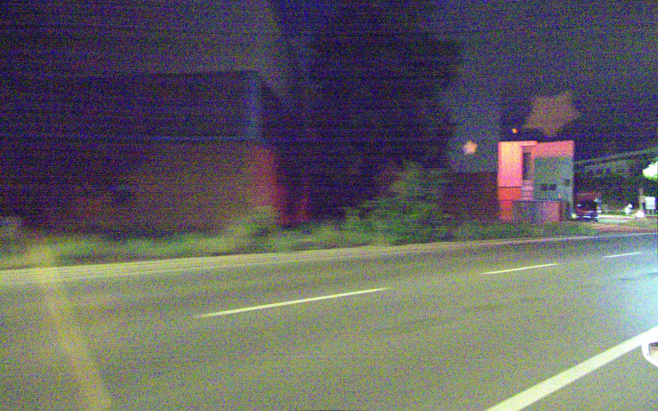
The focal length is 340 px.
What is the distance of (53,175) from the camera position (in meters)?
15.8

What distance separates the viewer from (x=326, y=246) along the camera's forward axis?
1006cm

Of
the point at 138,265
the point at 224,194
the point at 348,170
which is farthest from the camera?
the point at 348,170

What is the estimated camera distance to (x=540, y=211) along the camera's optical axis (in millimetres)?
33441

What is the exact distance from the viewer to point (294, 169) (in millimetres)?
23944

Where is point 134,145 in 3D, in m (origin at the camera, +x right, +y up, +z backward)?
(-8.92, 2.74, -15.32)

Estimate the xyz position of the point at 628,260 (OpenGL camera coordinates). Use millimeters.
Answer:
(8370, -1419, -9503)

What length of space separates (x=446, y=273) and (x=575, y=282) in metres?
2.45

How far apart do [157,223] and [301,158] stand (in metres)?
16.1

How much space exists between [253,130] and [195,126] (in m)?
2.80

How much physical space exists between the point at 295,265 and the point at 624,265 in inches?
333

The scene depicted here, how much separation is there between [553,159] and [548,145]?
7.35 feet

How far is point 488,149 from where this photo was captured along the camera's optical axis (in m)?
28.3

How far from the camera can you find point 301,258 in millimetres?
8682

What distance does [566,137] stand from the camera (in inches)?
2032

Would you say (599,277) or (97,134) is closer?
(599,277)

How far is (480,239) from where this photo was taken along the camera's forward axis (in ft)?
42.8

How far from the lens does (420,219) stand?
1209 cm

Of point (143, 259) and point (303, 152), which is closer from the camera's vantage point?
point (143, 259)

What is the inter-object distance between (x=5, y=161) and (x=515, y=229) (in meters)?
23.9

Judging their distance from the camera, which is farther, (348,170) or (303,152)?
(303,152)

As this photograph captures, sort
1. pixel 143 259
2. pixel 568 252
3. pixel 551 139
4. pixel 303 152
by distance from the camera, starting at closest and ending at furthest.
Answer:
pixel 143 259, pixel 568 252, pixel 303 152, pixel 551 139

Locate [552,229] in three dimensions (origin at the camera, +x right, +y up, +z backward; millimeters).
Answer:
(11575, -1077, -17657)
